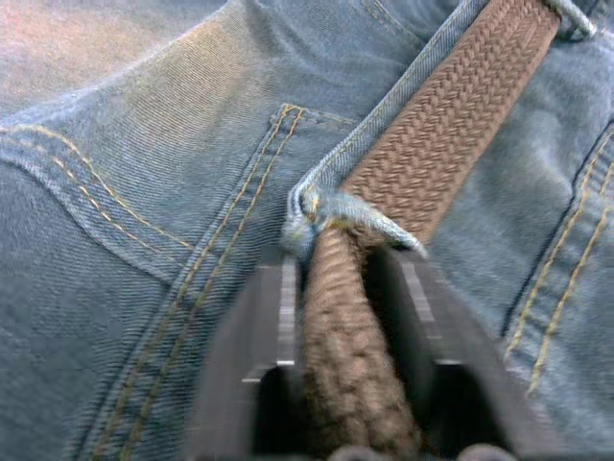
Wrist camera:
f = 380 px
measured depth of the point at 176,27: 6in
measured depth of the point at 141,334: 3in
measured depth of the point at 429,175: 4in
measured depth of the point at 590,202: 4in
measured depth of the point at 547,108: 6in
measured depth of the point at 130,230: 4in
